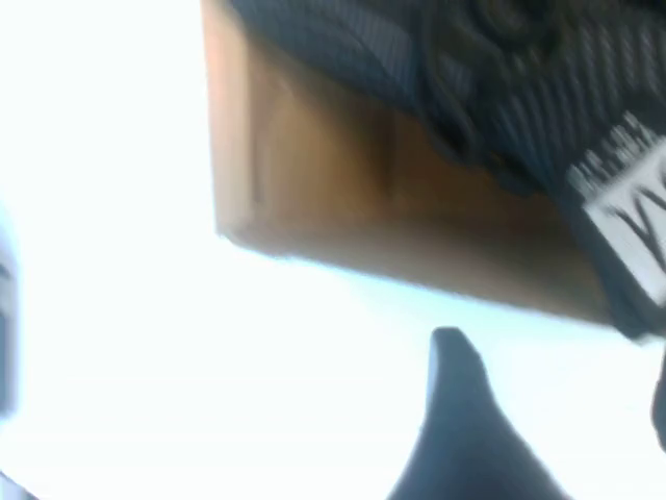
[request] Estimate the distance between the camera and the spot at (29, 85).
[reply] 0.651 m
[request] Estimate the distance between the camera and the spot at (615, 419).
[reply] 0.302 m
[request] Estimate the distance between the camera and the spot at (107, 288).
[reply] 0.614 m
